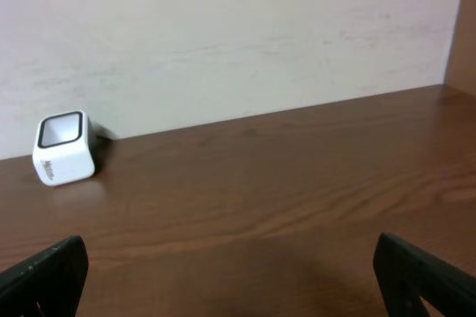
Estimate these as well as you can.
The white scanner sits 446 millimeters from the gripper's fingertips.
